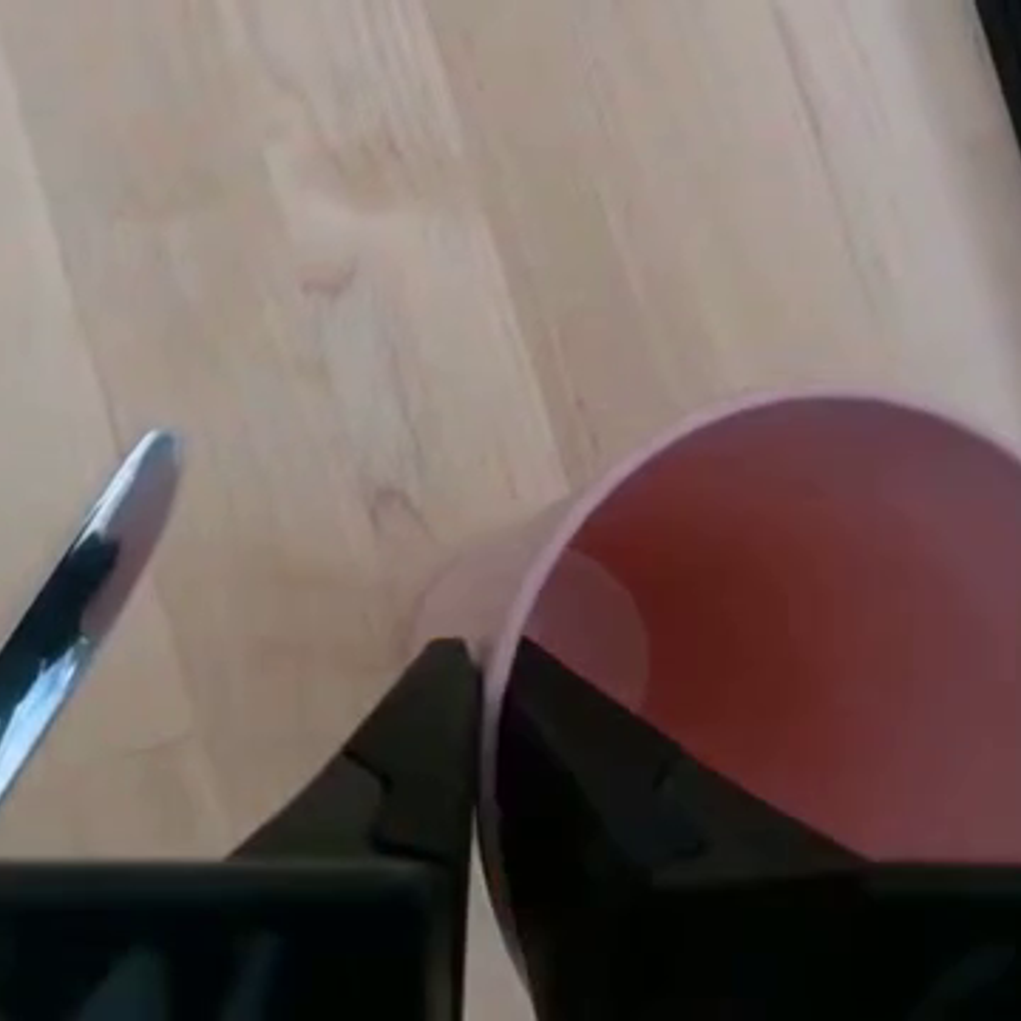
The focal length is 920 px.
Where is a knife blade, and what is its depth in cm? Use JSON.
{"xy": [26, 682], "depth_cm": 18.0}
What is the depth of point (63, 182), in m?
0.193
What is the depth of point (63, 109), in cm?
19.5
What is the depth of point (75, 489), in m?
0.188
